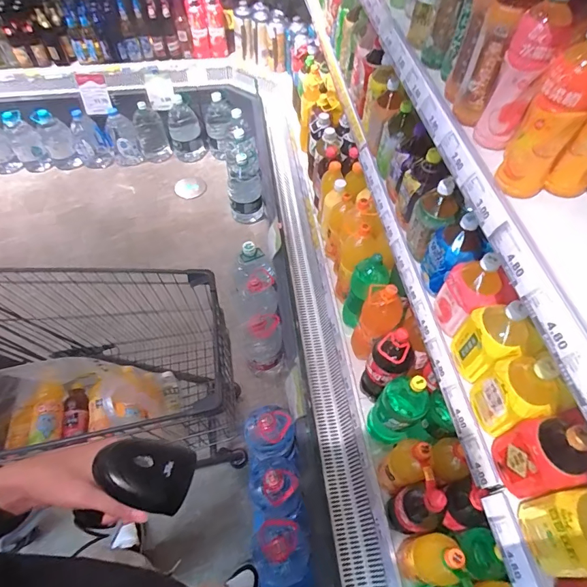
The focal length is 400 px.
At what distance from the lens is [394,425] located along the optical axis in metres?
0.92

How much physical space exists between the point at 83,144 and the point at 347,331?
74.47 inches

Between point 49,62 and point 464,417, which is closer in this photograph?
point 464,417

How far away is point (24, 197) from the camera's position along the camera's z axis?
85.40 inches

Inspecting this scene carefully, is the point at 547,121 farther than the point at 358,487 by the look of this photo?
No

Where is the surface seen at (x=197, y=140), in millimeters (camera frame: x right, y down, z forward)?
(-531, -843, 2195)

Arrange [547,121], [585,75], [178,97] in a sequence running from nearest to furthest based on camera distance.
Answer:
1. [585,75]
2. [547,121]
3. [178,97]

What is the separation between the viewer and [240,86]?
6.811 feet

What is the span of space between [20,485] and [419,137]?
89.9cm

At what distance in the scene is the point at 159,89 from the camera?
6.787 ft

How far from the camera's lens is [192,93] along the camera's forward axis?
6.936 feet

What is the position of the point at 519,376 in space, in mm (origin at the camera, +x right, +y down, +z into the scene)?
(357, 132, 629)

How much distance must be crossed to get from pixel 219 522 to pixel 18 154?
219.2cm

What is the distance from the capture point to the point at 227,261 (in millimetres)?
1879

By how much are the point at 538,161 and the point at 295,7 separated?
5.529 feet

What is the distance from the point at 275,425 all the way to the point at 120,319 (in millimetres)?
524

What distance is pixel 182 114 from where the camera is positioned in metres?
2.15

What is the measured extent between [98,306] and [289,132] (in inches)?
50.75

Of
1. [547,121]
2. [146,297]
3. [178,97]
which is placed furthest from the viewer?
[178,97]

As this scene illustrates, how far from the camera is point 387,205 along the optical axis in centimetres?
102.2

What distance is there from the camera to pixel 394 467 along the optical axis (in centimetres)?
89.6

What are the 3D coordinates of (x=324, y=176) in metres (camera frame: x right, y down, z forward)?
(0.106, -0.399, 1.359)

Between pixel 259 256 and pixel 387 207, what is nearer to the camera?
pixel 387 207
